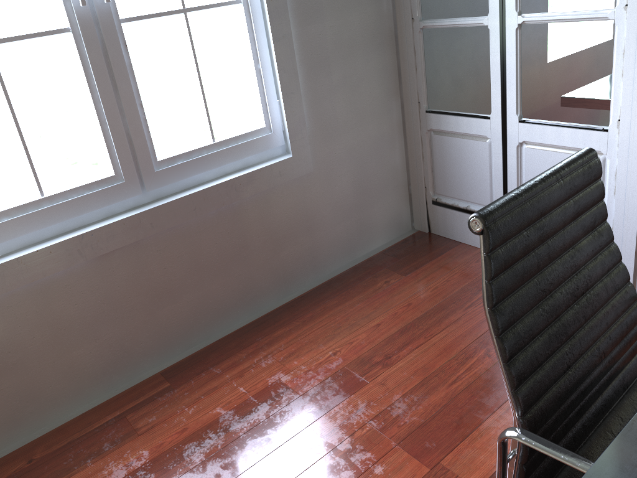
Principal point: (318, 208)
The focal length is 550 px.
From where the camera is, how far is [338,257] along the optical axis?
298 cm

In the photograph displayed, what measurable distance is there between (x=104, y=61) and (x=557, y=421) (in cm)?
189

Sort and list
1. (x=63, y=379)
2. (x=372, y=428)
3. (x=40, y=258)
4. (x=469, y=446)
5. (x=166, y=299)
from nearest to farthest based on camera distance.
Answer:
(x=469, y=446) < (x=372, y=428) < (x=40, y=258) < (x=63, y=379) < (x=166, y=299)

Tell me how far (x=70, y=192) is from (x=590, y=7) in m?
2.12

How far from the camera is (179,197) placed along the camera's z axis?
232 cm

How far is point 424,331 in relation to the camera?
2.36 m

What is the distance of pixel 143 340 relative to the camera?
235 cm

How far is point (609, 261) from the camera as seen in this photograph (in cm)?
121

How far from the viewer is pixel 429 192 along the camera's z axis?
310 centimetres

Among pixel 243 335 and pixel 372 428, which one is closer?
pixel 372 428

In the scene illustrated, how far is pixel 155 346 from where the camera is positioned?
2397mm

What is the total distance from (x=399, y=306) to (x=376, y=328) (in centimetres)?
19

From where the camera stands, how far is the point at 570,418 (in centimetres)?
112

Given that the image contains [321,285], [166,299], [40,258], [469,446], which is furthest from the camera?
[321,285]

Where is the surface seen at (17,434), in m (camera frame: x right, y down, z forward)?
(-1.15, 0.87, 2.11)

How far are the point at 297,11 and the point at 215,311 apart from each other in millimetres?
1420

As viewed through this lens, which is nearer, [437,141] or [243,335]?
[243,335]

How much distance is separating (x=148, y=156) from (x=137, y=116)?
0.17m

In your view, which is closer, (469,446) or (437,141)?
(469,446)

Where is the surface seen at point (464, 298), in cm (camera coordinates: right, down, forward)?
(68, 42, 254)

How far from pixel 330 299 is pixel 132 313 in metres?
0.93

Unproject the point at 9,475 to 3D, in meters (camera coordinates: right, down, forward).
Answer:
(-1.09, 0.94, 1.94)

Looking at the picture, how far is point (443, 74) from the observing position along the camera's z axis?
9.07 ft
